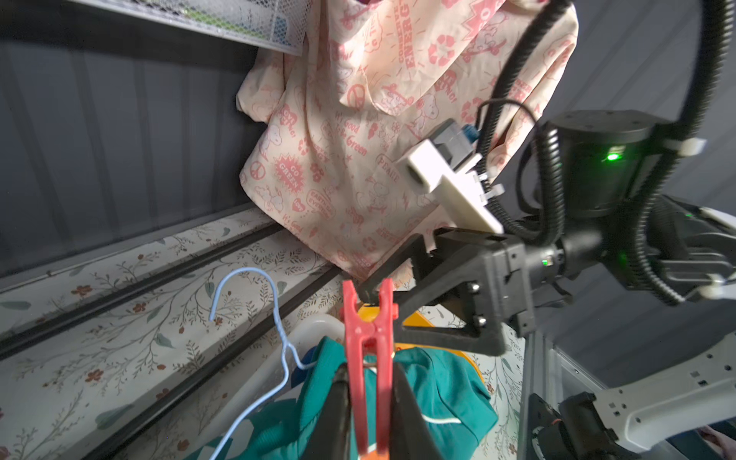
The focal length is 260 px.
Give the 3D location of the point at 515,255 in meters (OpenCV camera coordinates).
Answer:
(0.093, 0.015, 0.162)

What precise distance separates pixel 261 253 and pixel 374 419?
41.6cm

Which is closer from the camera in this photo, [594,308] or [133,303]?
[133,303]

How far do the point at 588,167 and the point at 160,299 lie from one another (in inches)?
21.19

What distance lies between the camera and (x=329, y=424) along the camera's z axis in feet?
0.212

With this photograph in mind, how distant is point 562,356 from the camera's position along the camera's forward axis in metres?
0.689

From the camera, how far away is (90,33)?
291mm

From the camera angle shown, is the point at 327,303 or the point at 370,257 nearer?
the point at 370,257

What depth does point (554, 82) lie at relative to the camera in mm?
282

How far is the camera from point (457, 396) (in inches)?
10.56

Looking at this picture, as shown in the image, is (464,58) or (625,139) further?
(464,58)

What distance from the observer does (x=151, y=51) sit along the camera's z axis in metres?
0.341

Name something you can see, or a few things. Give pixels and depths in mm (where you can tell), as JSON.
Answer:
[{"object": "cream jacket", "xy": [358, 139], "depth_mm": 428}, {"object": "red clothespin", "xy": [368, 339]}]

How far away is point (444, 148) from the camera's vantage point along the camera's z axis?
180mm

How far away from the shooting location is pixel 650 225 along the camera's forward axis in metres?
0.197

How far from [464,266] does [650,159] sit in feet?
0.464

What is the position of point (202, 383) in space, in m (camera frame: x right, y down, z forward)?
(-0.208, 0.182, 0.323)

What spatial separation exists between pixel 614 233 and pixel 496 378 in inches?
18.12
